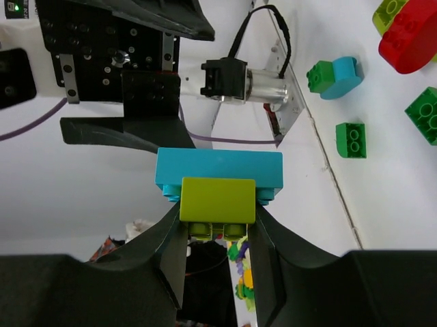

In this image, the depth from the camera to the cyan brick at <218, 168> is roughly 13.3 cm.
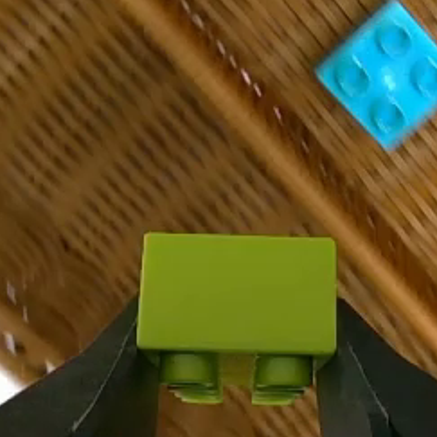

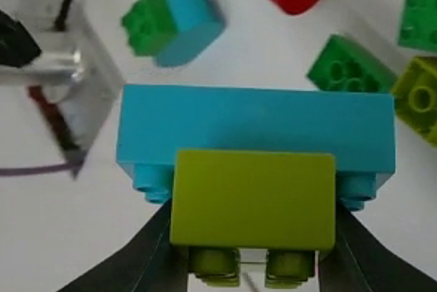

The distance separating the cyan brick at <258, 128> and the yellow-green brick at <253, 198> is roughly 2.4 cm.
